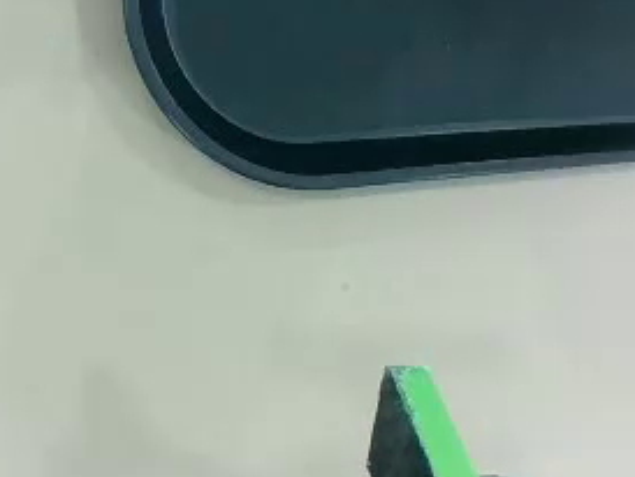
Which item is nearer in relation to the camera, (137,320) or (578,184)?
(137,320)

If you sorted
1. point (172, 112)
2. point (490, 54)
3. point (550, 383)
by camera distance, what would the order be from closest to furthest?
point (172, 112)
point (490, 54)
point (550, 383)

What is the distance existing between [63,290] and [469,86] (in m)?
0.158

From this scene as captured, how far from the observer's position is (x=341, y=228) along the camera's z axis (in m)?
0.288

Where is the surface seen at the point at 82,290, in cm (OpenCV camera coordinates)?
(-7.4, 1.7, 25.9)

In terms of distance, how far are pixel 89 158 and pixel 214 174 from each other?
4.1 centimetres

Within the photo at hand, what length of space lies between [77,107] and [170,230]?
0.162 feet

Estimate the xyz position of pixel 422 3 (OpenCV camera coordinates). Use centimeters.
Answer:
(3.9, -8.2, 28.6)

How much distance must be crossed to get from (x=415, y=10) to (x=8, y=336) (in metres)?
0.176

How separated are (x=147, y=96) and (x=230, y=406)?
10.8 centimetres

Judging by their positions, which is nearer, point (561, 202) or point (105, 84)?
point (105, 84)

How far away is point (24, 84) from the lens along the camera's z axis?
244mm

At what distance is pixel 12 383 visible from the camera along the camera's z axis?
254mm

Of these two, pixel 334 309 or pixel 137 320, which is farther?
pixel 334 309

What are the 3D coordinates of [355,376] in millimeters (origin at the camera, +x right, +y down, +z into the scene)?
(14, 49, 297)

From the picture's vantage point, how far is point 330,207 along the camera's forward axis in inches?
11.26

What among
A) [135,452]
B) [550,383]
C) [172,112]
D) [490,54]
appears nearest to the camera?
[172,112]

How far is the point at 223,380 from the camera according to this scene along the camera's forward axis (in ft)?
0.916

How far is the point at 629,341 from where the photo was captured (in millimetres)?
342

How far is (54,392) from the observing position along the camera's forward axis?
0.259 m

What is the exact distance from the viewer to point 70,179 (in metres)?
0.253

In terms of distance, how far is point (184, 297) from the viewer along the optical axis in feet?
0.889

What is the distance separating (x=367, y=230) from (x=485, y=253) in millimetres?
50
